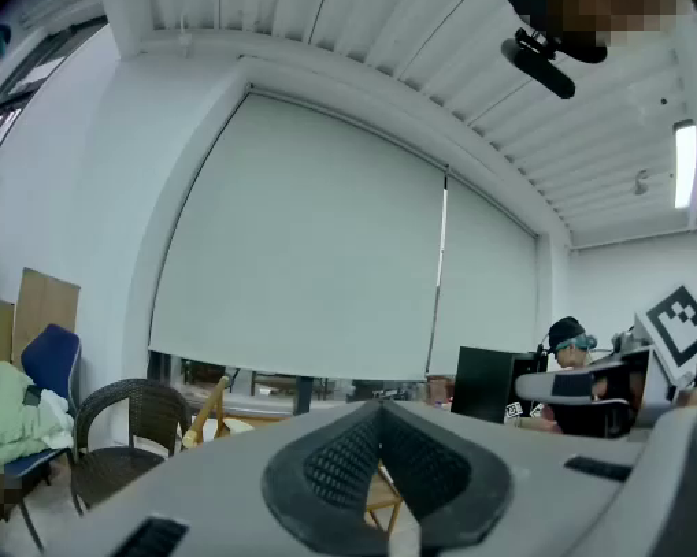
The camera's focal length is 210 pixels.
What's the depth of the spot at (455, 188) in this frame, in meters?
about 1.79 meters
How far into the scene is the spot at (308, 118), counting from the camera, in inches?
about 54 inches
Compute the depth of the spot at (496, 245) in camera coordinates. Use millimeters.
about 1898 millimeters
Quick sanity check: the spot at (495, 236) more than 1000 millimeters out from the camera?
yes
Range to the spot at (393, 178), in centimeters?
about 154 centimeters
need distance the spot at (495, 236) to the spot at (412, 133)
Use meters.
about 1.36 meters
